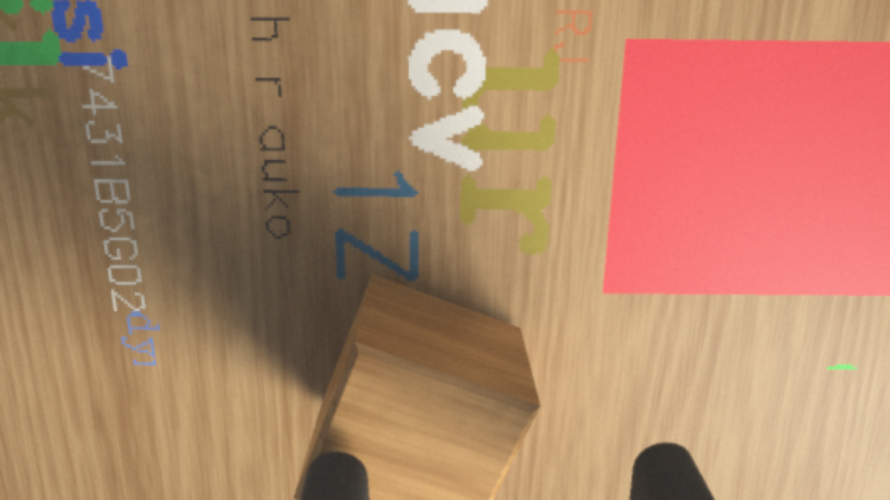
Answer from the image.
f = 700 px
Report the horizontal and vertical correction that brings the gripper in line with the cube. Go 0.012 m left and 0.017 m up.
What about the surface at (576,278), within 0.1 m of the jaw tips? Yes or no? Yes
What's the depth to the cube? The camera is 0.118 m from the cube.
